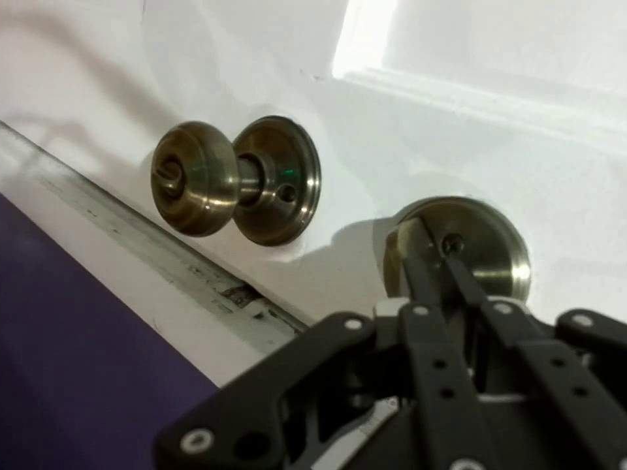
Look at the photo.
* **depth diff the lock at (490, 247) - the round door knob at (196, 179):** -1.3 inches
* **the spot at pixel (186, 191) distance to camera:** 8.2 inches
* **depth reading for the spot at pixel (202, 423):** 3.5 inches
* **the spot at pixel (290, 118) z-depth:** 9.8 inches
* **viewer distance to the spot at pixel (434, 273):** 6.7 inches
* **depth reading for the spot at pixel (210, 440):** 3.3 inches
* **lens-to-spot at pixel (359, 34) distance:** 9.0 inches
